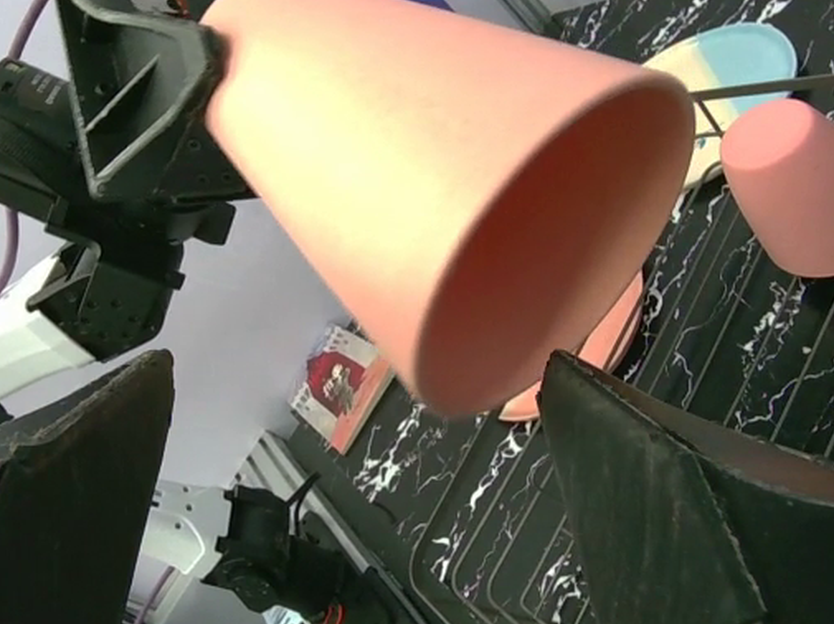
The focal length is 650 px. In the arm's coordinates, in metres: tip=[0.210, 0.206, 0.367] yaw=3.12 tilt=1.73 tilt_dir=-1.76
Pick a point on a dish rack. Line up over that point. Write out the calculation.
Dish rack: pixel (760, 350)
Going straight down, the gripper lands: below the picture
Error right in the picture ~ 0.048 m
Error up in the picture ~ 0.216 m
Picture right, in the arm's axes = (cos(yaw), sin(yaw)) = (cos(3.12), sin(3.12)) = (-1.000, 0.022)
Picture up, in the arm's axes = (-sin(yaw), cos(yaw)) = (-0.022, -1.000)
Move = error right * picture right + error up * picture up = 0.048 * (-1.000, 0.022) + 0.216 * (-0.022, -1.000) = (-0.053, -0.215) m
New position = tip + move = (0.210, 0.206) + (-0.053, -0.215) = (0.157, -0.009) m
Length of the move = sqrt((-0.053)**2 + (-0.215)**2) = 0.221 m
Lined up already (within 0.02 m)? 0.221 >= 0.02, so no
